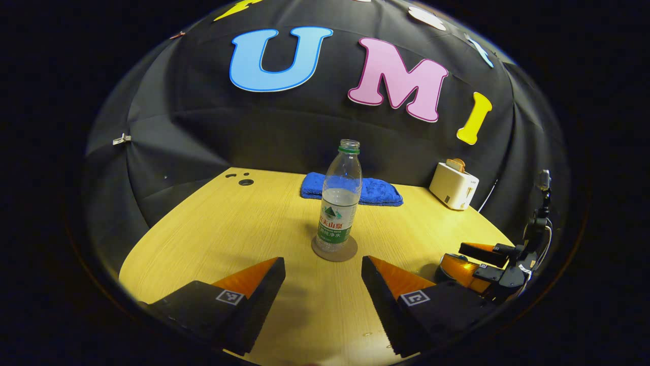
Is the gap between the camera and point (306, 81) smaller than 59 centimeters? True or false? true
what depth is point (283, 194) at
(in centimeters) 48.1
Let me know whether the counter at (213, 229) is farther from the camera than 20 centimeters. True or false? true
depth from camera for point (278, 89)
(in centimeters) 39.2
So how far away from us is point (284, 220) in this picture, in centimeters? 37.5
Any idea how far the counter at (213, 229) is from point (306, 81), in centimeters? 50.9
